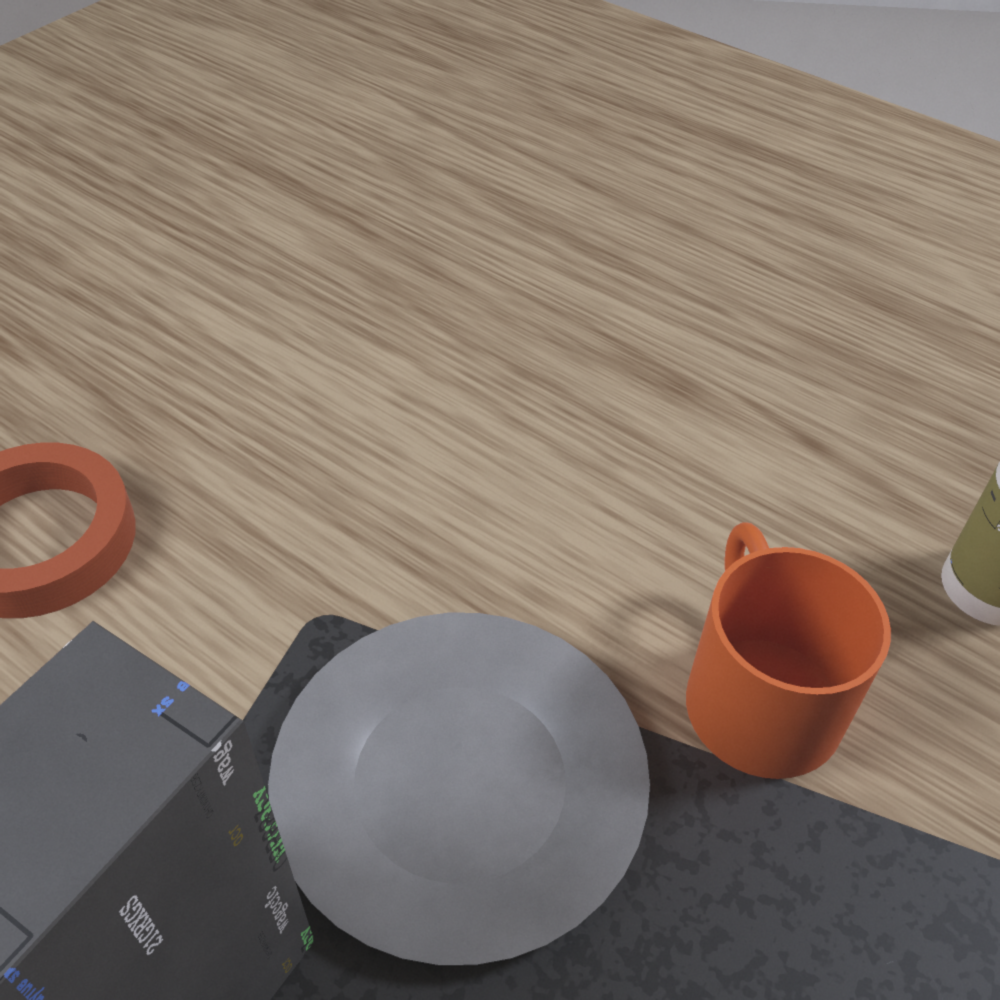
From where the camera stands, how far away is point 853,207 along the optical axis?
845mm

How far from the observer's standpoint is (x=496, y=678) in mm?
558

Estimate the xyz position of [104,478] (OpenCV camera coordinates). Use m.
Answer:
(-0.223, -0.012, 0.619)

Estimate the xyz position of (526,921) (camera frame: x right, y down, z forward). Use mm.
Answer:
(11, 182, 473)

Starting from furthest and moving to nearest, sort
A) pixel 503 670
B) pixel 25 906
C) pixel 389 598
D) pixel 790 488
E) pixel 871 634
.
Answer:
pixel 790 488 → pixel 389 598 → pixel 503 670 → pixel 871 634 → pixel 25 906

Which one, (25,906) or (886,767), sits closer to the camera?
(25,906)

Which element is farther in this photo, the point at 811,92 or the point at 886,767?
the point at 811,92

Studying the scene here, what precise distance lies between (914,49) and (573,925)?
275.8 centimetres

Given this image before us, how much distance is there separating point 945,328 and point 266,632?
0.500m

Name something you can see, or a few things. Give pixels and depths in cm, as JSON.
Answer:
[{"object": "mug", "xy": [788, 641], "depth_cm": 57.4}]

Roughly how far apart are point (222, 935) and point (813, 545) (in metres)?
0.389

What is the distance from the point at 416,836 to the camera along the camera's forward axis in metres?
0.506

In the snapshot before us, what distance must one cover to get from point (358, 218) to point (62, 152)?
10.05 inches

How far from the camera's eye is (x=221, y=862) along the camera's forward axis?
36.0 cm

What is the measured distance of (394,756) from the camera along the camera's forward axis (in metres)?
0.532

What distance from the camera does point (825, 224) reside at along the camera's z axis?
2.722 ft

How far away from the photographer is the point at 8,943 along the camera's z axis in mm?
285

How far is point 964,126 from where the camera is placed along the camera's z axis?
247.2 centimetres
